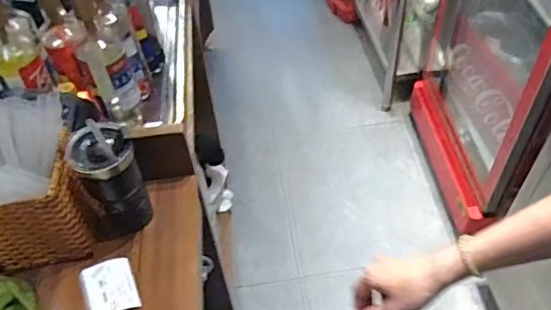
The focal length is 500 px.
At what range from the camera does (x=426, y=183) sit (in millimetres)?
1778

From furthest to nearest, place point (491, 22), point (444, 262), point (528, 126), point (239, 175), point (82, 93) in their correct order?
point (239, 175) → point (491, 22) → point (528, 126) → point (82, 93) → point (444, 262)

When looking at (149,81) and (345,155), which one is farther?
(345,155)

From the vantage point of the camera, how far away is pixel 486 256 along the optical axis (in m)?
0.474

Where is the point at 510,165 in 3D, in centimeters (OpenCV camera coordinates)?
(63.2, 2.9, 132.9)

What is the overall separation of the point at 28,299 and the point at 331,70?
1.731 m

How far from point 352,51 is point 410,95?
45.1 cm

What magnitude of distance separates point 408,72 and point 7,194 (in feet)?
5.244

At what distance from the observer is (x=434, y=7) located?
1654mm

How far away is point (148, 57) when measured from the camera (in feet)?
3.342

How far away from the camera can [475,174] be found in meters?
1.515

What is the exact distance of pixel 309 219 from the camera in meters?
1.728

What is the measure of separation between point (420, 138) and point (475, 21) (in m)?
0.511

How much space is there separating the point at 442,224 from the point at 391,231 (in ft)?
0.577

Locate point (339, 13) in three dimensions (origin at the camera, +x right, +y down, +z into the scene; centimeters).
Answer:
(31.1, -68.9, 243.8)

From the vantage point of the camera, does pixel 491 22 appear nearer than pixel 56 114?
No

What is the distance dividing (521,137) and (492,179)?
19.6 cm

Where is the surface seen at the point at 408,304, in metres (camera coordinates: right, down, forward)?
(0.143, 0.159, 0.530)

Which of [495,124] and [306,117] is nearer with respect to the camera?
[495,124]

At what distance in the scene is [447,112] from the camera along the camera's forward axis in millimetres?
1689

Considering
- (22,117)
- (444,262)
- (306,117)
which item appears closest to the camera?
(444,262)

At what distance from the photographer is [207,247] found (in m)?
0.972

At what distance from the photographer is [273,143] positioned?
1896 mm
